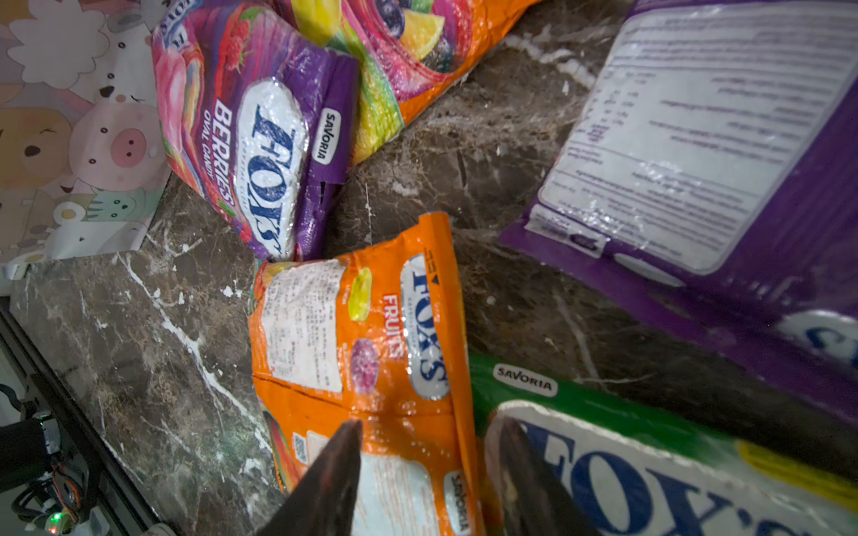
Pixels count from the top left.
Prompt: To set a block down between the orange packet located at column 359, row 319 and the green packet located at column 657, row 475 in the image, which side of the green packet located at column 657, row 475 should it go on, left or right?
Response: left

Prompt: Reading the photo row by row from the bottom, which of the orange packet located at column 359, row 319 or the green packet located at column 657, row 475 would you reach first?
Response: the green packet

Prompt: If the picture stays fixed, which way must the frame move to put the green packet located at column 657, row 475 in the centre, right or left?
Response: right

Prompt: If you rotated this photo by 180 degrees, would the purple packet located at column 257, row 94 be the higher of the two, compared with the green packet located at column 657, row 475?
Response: no

